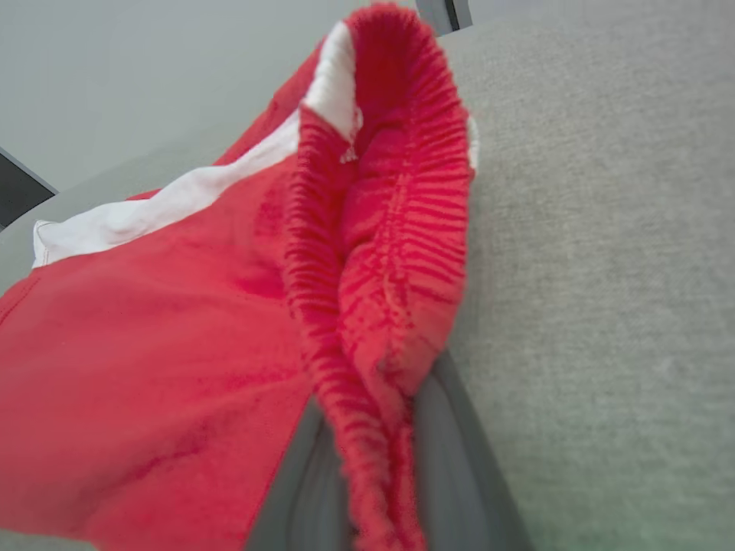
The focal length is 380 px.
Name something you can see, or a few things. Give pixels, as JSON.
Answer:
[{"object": "gathered waistband", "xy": [380, 230]}]

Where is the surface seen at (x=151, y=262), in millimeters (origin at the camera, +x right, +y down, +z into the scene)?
(-93, -6, 168)

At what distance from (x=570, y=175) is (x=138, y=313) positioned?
168 millimetres

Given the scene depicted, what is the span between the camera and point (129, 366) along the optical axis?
5.32 inches

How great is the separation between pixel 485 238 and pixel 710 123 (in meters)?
0.078

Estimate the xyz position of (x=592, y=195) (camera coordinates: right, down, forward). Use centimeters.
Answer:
(6.8, -2.4, 10.8)

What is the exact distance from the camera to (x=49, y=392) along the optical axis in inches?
5.71

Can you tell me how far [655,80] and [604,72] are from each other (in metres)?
0.021

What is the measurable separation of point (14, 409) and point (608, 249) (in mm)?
216

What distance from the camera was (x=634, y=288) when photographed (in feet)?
0.287

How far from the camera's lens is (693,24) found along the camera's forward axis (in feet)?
0.454

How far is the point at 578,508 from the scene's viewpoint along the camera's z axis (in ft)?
0.228

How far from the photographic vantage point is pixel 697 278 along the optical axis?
8.2cm

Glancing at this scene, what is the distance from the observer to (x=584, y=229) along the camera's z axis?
0.103 metres

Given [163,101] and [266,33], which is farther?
[163,101]

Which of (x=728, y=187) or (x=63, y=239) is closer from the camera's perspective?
(x=728, y=187)

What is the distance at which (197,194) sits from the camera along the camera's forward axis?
0.560 feet

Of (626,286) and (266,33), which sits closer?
(626,286)
